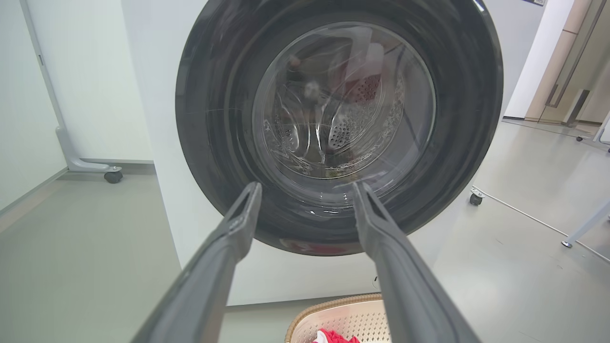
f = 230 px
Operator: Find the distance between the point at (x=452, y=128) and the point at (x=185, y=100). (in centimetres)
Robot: 41.7cm
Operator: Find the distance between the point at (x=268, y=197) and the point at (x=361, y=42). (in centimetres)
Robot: 28.2cm
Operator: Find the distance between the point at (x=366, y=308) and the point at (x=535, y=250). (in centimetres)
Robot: 88.4cm
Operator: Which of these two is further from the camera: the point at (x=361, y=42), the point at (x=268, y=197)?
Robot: The point at (x=268, y=197)
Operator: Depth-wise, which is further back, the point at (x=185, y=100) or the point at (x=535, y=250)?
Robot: The point at (x=535, y=250)
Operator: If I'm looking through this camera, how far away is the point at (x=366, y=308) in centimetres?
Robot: 50.1cm
